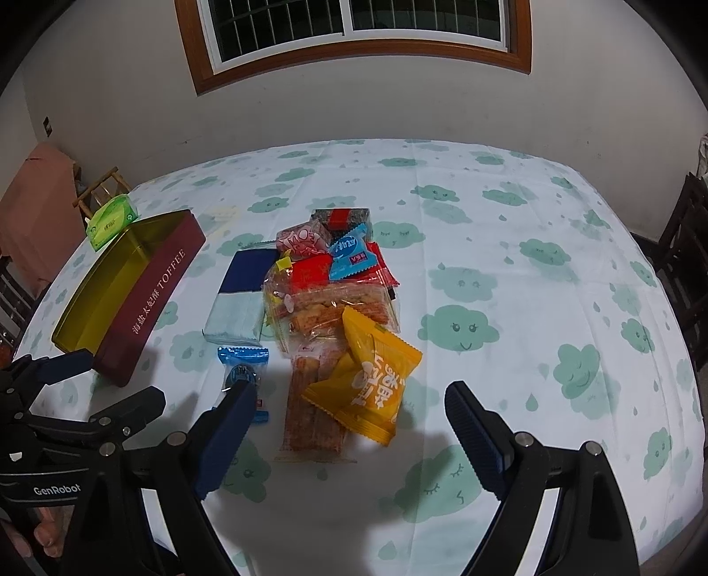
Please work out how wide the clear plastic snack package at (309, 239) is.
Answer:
0.033 m
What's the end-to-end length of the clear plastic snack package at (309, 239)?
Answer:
0.055 m
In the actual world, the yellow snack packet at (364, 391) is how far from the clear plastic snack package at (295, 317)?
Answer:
0.080 m
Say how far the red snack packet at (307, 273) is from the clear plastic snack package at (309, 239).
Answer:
0.032 m
